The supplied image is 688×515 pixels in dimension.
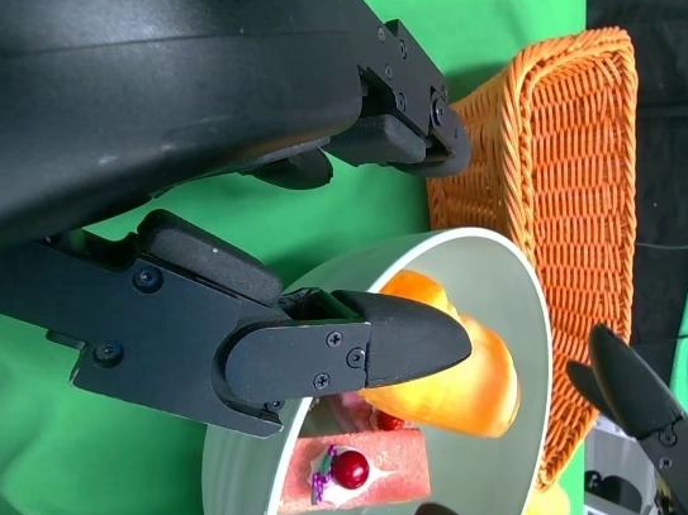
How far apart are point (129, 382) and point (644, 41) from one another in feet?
2.959

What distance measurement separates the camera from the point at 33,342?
181mm

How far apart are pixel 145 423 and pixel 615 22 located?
872mm

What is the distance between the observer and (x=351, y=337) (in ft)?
0.321

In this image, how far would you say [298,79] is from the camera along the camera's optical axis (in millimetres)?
72

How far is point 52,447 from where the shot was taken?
0.190 meters

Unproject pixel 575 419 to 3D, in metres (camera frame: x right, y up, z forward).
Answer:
(0.187, -0.131, 0.386)

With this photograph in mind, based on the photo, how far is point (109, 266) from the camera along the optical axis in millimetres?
80

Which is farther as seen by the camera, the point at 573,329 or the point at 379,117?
the point at 573,329

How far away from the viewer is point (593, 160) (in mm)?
380

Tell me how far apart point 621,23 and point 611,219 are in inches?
21.36

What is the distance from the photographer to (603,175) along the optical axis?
382 millimetres

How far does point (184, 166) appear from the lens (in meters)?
0.062

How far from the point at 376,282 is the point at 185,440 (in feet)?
0.441

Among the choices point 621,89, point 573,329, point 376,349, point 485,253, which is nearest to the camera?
point 376,349

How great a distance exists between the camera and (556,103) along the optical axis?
0.375 meters

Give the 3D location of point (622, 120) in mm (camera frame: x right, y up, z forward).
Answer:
(211, 104, 360)

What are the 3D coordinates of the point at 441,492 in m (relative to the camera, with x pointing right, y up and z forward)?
(0.064, -0.153, 0.316)

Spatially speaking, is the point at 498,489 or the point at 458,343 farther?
the point at 498,489

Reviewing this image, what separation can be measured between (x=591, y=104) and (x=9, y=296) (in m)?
0.395

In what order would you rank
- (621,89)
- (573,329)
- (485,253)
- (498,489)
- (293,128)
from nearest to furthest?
(293,128), (485,253), (498,489), (621,89), (573,329)

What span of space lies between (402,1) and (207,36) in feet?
0.889

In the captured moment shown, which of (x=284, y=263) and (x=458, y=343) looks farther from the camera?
(x=284, y=263)
